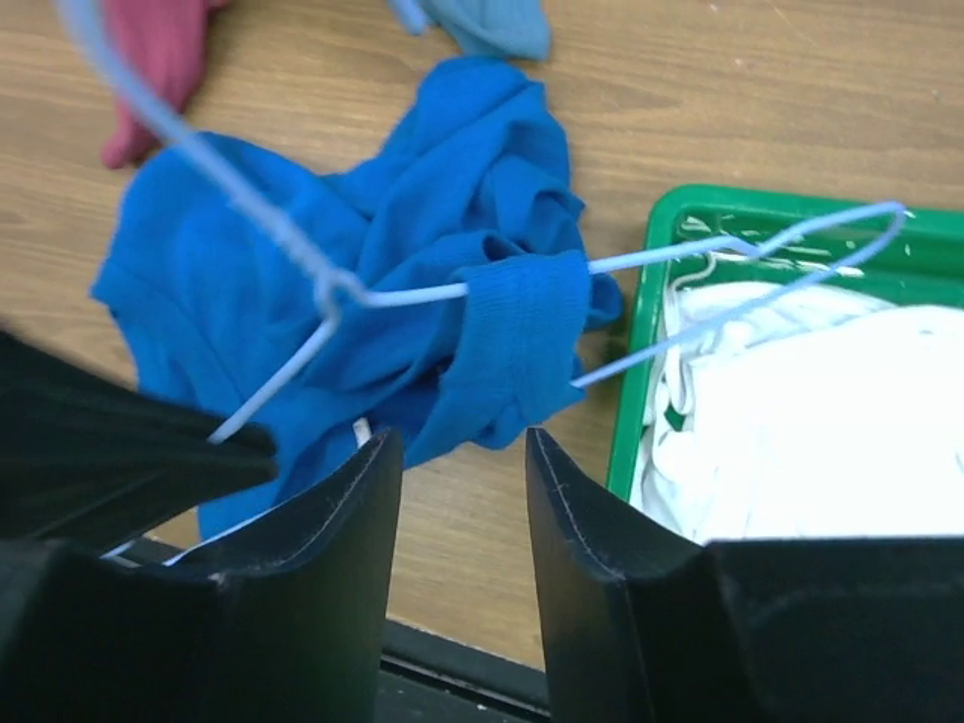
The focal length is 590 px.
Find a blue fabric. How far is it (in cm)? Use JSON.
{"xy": [500, 29], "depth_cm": 32.2}
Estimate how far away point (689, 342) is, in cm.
30.9
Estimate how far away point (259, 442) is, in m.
0.199
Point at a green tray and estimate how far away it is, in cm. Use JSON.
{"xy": [919, 270], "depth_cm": 28.6}
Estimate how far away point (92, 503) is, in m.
0.167
